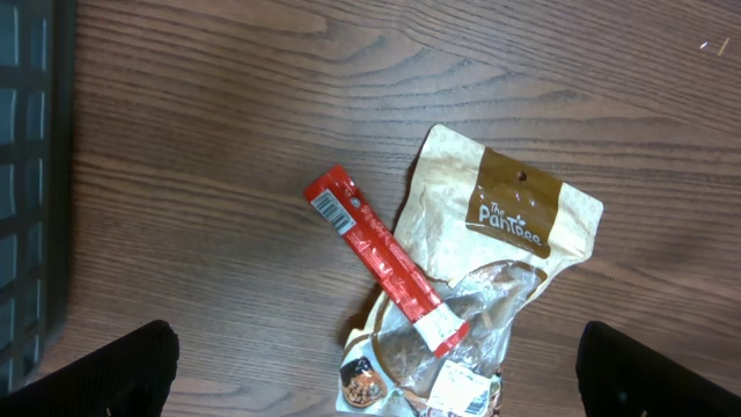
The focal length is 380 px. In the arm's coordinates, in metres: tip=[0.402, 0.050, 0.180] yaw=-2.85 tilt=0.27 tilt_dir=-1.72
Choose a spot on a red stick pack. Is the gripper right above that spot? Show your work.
Red stick pack: pixel (332, 192)
Going straight down, the gripper lands at: (342, 205)
Offset right in the image ≈ -0.007 m
Offset up in the image ≈ 0.008 m
Image right, in the arm's axes = (cos(yaw), sin(yaw)) = (cos(-2.85), sin(-2.85)) = (-0.958, -0.287)
Image up, in the arm's axes = (-sin(yaw), cos(yaw)) = (0.287, -0.958)
Move = offset right * image right + offset up * image up = -0.007 * (-0.958, -0.287) + 0.008 * (0.287, -0.958) = (0.009, -0.006) m
Target = tip + move = (0.402, 0.050) + (0.009, -0.006) = (0.411, 0.044) m
Length of the move = sqrt(0.009^2 + (-0.006)^2) = 0.011 m
Lined up (within 0.02 m)? 0.011 < 0.02, so yes
